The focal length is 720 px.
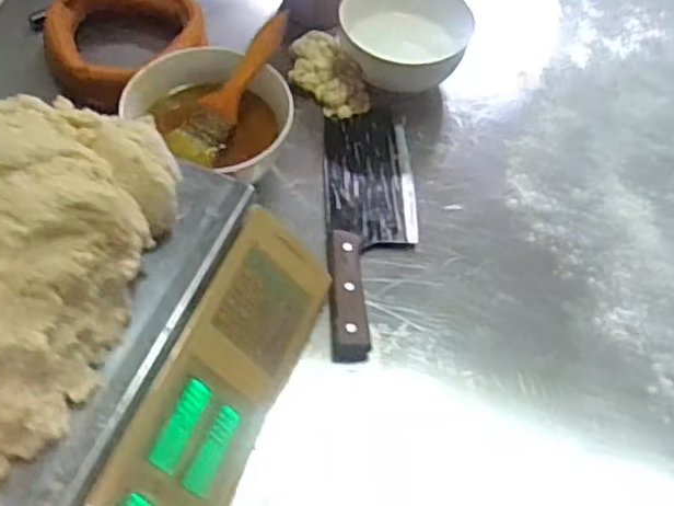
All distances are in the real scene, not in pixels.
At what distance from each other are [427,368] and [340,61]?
1.152ft

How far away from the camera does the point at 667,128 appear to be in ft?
2.617

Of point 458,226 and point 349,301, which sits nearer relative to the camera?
point 349,301

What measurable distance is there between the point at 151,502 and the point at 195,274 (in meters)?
0.155

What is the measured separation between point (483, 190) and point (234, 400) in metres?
0.337

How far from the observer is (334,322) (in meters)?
0.608

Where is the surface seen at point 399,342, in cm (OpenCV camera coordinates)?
(5.3, 7.6, 61.4)

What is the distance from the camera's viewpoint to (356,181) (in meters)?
0.706

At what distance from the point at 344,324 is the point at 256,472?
0.138 m

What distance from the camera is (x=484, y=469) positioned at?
55.3cm

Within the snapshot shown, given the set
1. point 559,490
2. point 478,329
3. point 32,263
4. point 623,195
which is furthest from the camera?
point 623,195

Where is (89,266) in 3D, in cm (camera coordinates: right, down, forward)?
(-14.8, 0.8, 42.6)

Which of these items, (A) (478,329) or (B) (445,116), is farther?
(B) (445,116)

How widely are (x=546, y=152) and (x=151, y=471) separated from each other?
513 mm

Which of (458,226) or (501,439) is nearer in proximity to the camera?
(501,439)

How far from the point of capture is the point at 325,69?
77.0 cm

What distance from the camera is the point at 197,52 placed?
686 millimetres

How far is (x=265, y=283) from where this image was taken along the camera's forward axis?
0.561m

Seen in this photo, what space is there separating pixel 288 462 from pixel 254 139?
31.3 cm

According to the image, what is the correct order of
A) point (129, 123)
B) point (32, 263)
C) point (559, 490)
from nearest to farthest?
point (32, 263) < point (129, 123) < point (559, 490)

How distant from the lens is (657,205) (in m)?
0.725

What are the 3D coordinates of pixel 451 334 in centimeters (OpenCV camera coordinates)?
(9.9, 7.0, 62.6)

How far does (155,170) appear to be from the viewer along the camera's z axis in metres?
0.487
